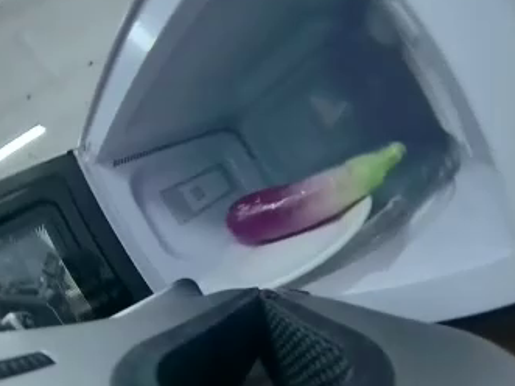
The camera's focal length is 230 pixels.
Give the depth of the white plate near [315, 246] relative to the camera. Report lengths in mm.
151 millimeters
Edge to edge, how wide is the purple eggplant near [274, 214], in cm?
3.3 centimeters
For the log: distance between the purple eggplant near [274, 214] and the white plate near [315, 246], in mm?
42 millimeters
